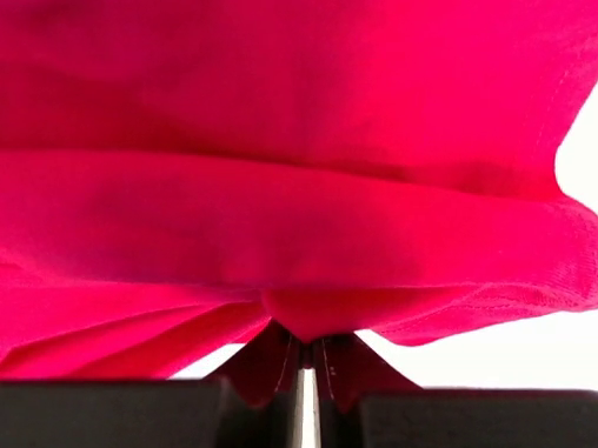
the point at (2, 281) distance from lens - 5.2 inches
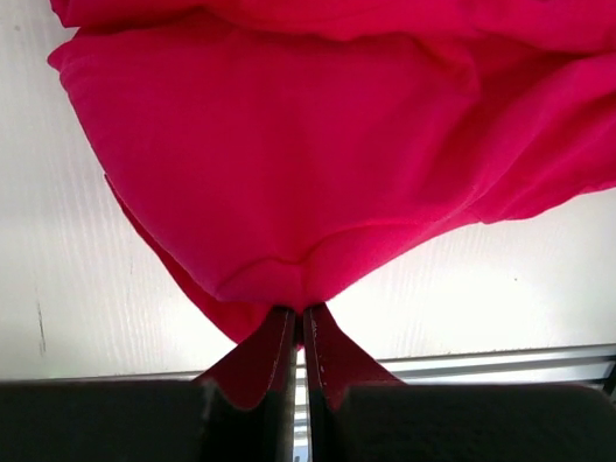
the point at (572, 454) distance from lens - 1.1 inches
